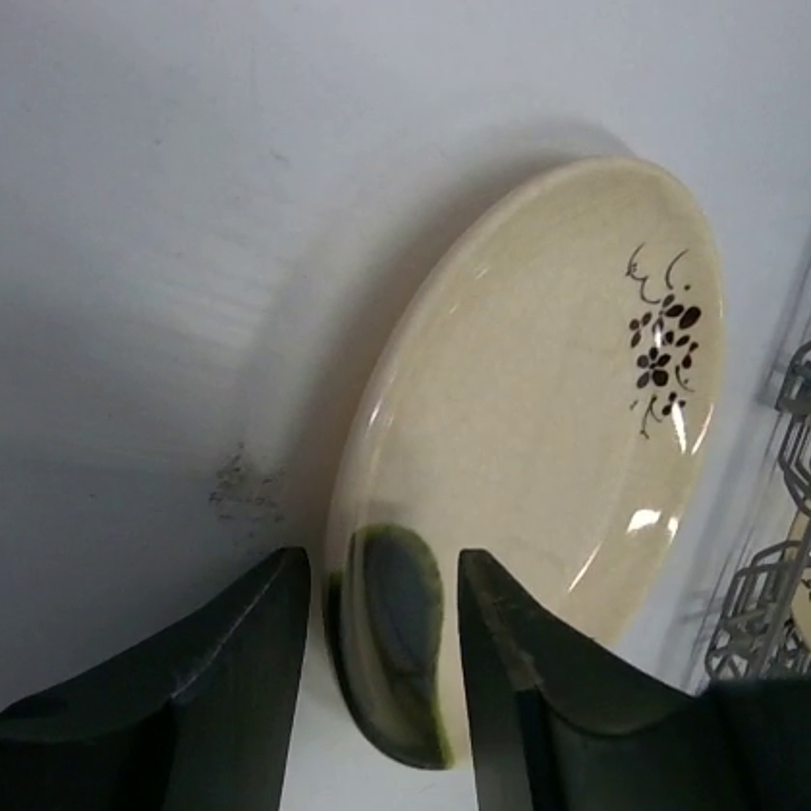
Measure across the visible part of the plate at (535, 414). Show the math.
Actual span ≈ 14.5 cm
Opposite edges: (407, 764), (633, 161)
Span in pixels = √((633 − 407)² + (764 − 161)²) = 644 px
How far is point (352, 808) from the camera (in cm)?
19.7
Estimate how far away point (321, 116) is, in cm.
12.3
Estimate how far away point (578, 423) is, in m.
0.21
